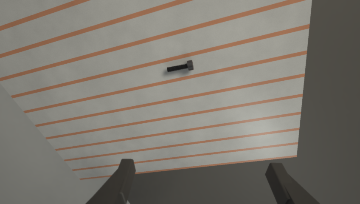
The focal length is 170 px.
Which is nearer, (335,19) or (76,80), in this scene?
(335,19)

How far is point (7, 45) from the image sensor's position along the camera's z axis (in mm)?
206

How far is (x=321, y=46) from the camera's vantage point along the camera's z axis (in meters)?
0.180

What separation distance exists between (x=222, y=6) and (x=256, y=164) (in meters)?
0.234

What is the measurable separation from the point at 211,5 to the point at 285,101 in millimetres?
145

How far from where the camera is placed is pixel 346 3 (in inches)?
6.30

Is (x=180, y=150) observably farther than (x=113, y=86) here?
Yes

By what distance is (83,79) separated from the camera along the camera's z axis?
0.725 ft

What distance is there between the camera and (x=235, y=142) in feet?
0.833

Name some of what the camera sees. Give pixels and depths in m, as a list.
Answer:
- bolt (181, 66): 0.194 m

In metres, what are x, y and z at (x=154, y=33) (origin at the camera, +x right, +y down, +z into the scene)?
(-0.028, -0.074, 0.186)

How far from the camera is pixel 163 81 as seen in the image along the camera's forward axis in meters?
0.213

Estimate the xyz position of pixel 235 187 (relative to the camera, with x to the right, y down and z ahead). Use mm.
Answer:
(99, 153, 308)

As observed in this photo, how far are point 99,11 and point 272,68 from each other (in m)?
0.198

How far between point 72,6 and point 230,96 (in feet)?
0.661

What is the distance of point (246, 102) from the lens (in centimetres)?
21.9

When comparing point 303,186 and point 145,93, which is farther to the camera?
point 303,186

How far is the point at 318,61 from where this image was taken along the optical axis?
0.188m
